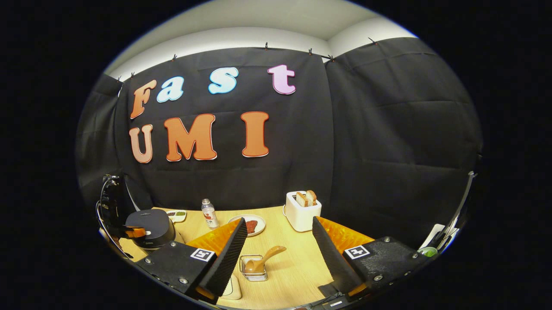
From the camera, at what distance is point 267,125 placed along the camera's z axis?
80.1cm

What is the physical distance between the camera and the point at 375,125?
620 mm

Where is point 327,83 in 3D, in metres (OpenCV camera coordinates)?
(0.383, -0.646, 0.845)

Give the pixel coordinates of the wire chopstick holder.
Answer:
(257, 278)

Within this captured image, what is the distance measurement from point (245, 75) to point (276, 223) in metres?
1.01

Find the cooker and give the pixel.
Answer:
(151, 226)

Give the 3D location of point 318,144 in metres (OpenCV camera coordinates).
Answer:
(0.280, -0.110, 0.896)

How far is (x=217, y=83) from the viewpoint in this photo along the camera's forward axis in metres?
0.70

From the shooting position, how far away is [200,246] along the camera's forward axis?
0.07m

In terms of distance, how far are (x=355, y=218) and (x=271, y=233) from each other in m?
0.57

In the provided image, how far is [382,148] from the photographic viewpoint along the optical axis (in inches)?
23.19

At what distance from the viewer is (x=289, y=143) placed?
2.789 ft

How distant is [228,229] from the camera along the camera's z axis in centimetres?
11.3

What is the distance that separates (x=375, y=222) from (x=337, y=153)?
23.69 inches

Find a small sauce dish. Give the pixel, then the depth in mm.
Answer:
(176,214), 636 mm

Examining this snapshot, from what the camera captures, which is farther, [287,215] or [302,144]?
[302,144]

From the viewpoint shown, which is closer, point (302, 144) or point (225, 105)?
point (225, 105)

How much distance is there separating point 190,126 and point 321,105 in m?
0.88

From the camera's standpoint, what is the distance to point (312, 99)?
840 millimetres
